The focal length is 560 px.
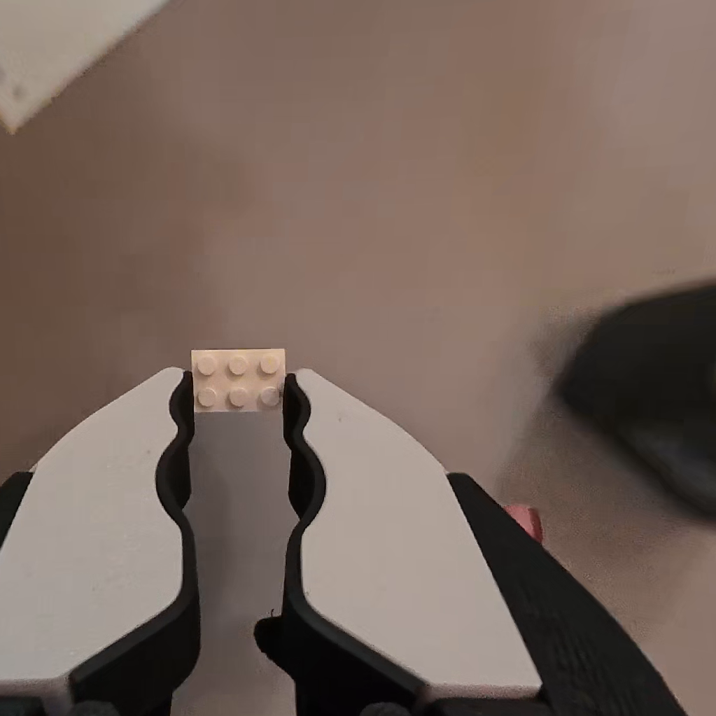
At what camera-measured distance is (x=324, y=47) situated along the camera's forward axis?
19.3 cm

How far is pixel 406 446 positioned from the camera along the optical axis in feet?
0.34

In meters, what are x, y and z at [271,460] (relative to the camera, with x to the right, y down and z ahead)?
(-0.030, 0.034, 0.176)

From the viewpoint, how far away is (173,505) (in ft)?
0.31

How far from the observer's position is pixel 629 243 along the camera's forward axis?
22.3 centimetres

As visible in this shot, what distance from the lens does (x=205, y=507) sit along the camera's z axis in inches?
6.62

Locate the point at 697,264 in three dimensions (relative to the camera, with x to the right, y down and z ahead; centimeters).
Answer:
(11.2, -3.0, 23.1)

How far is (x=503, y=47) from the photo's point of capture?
0.700 ft

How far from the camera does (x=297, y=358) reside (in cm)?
18.2

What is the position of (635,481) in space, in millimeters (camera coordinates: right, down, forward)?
(91, 45, 217)

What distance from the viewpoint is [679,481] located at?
197 millimetres

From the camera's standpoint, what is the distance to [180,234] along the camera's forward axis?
0.17 metres
